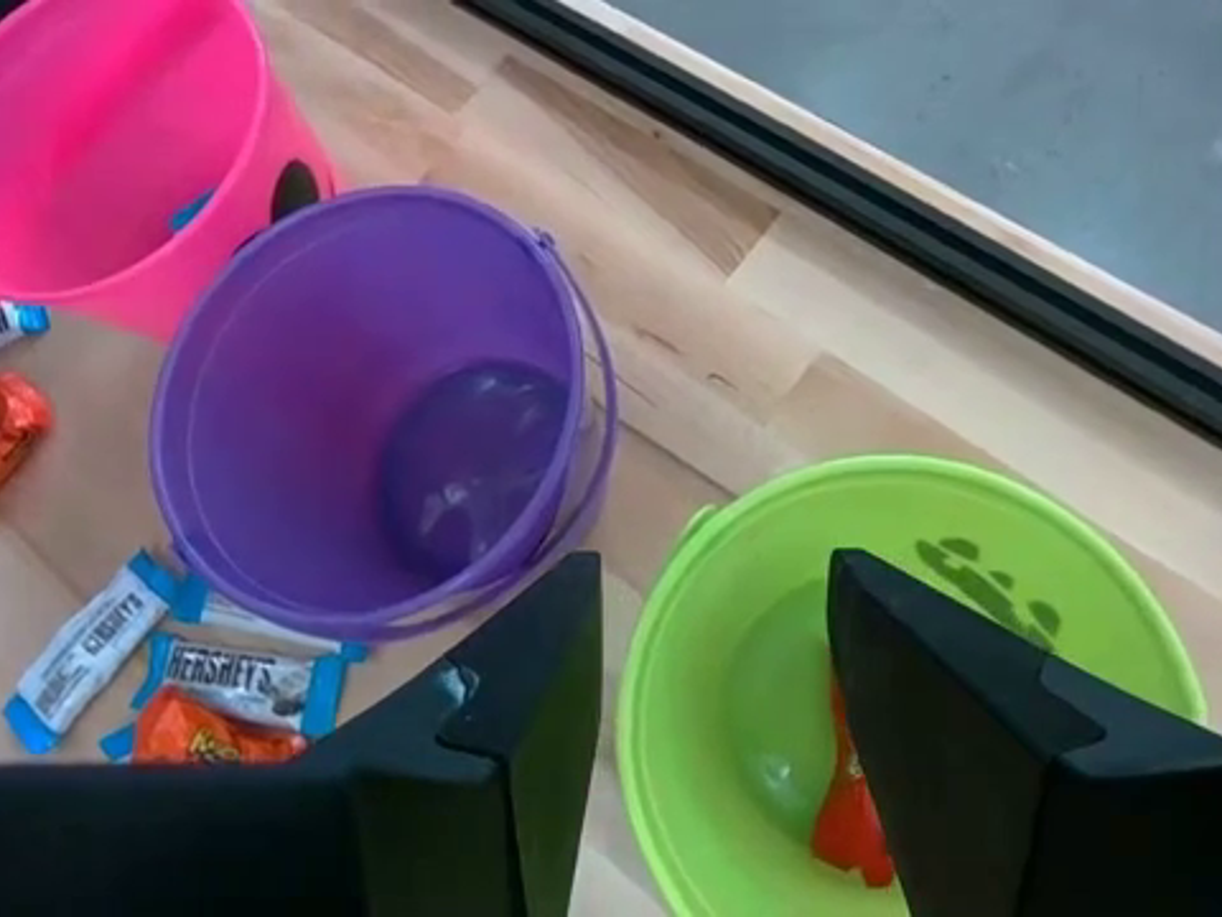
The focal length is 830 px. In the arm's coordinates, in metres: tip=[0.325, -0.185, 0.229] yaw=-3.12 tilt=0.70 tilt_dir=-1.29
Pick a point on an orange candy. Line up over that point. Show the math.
Orange candy: pixel (849, 813)
Going straight down, the gripper lands at: (808, 683)
Offset right in the picture: about 0.013 m
Offset up in the picture: about -0.046 m
Picture right, in the arm's axes = (cos(yaw), sin(yaw)) = (cos(-3.12), sin(-3.12)) = (-1.000, -0.022)
Picture up, in the arm's axes = (-sin(yaw), cos(yaw)) = (0.022, -1.000)
Move = offset right * picture right + offset up * picture up = 0.013 * (-1.000, -0.022) + (-0.046) * (0.022, -1.000) = (-0.014, 0.046) m
Goal = tip + move = (0.325, -0.185) + (-0.014, 0.046) = (0.311, -0.139) m
Distance to move = sqrt((-0.014)^2 + 0.046^2) = 0.048 m
Lined up before the move (within 0.02 m)? 0.048 >= 0.02, so no
